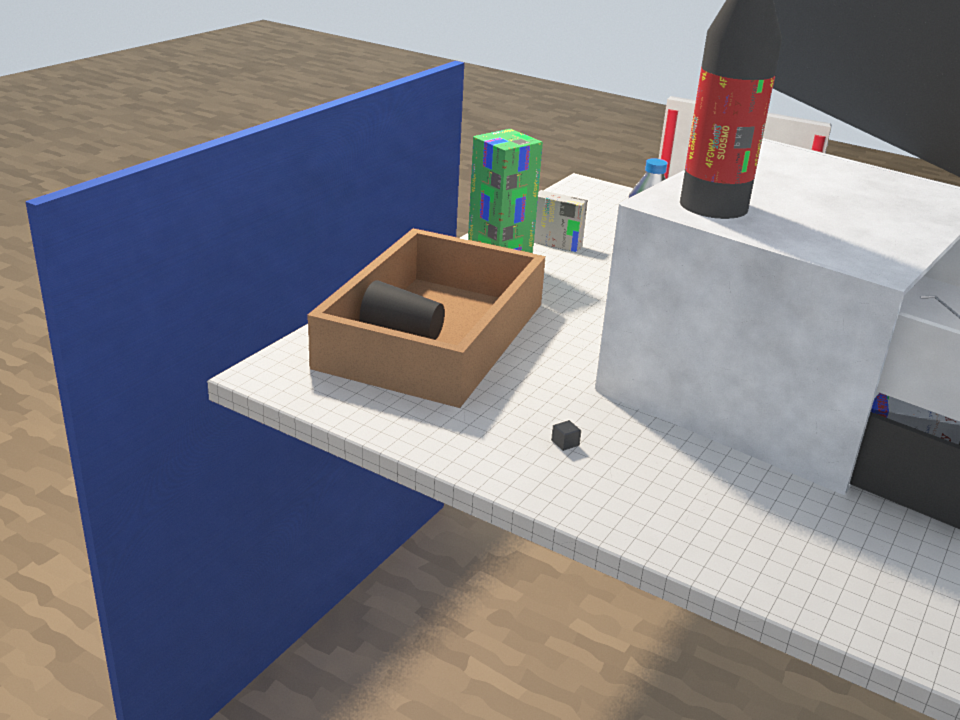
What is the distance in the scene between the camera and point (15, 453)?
2.60 m

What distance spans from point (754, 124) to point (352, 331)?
503mm

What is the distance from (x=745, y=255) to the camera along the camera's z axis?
1.06 metres

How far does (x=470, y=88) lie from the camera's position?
5.81 metres

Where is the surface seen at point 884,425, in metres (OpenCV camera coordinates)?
(0.413, 0.067, 1.047)

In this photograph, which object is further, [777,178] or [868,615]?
[777,178]

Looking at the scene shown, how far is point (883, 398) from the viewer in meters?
1.13

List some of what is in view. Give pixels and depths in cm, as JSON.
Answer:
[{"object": "box", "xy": [560, 221], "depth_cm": 159.5}, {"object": "cup", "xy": [401, 311], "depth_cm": 128.4}]

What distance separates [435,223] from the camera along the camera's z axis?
206.4 centimetres

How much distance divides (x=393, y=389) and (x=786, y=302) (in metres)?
0.46

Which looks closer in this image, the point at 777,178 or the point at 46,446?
the point at 777,178

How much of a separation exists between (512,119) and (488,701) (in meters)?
3.86

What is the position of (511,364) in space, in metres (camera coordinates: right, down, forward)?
(0.040, 0.006, 1.293)

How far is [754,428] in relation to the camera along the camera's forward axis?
1129mm

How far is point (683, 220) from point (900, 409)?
0.31 metres

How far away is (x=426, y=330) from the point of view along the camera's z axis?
1.28 meters

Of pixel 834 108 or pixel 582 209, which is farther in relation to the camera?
pixel 834 108

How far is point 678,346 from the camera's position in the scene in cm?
115.0
